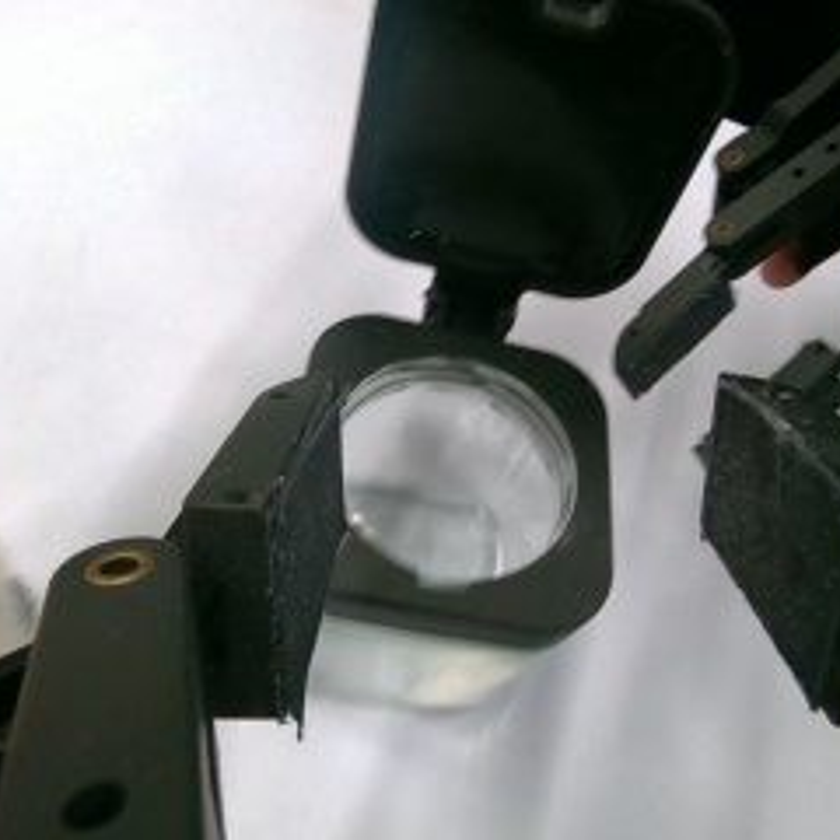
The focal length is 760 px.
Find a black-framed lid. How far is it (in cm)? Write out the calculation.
Position in the image: (540, 103)
Endpoints: (355, 148), (701, 148)
Size in pixels = 701 - 355 = 346 px
True size ≈ 7.4 cm
Depth = focal length · true size / size in pixels = 760 · 7.4 / 346 = 16.3 cm
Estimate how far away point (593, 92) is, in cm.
15.2
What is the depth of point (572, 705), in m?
0.231
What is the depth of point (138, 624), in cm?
6.3
